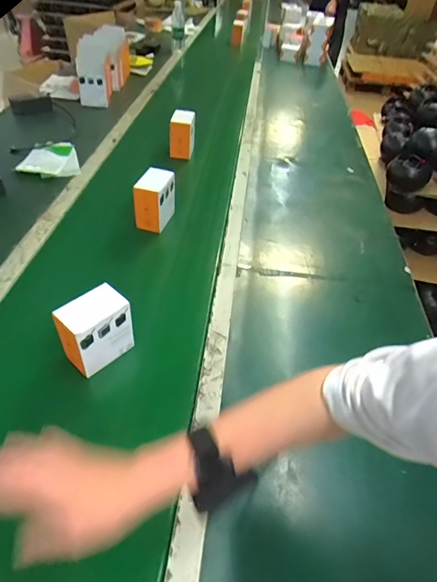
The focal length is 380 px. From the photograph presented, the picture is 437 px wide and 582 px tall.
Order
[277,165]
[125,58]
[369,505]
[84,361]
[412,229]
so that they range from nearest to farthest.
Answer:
1. [369,505]
2. [84,361]
3. [277,165]
4. [412,229]
5. [125,58]

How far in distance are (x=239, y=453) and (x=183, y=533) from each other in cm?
20.6

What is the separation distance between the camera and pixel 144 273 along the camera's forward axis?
822 mm

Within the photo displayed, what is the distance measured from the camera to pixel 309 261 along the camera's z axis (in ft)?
2.837

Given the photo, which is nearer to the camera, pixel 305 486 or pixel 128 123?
pixel 305 486

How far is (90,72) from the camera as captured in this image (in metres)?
1.349

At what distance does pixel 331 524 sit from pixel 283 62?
2.346 meters

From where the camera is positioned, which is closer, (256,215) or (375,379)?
(375,379)

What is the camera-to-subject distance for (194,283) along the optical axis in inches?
31.45

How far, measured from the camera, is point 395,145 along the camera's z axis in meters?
1.277

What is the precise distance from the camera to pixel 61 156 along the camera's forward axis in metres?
1.102

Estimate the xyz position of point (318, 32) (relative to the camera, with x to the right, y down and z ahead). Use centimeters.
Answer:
(48.7, -125.3, 182.9)

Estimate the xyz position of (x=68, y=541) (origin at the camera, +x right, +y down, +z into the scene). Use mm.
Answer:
(-130, 218, 328)

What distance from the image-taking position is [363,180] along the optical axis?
1.151m

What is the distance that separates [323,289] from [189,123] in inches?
26.10

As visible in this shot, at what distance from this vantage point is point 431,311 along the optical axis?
134.7cm

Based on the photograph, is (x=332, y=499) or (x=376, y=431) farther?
(x=332, y=499)

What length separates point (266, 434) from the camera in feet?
1.129

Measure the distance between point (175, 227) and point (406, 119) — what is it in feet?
3.150

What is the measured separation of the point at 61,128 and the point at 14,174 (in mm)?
291

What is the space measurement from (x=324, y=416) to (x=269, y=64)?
2409 millimetres

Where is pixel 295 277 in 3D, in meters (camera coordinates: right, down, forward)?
(0.168, -0.029, 0.822)

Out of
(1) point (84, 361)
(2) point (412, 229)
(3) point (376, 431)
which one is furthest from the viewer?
(2) point (412, 229)
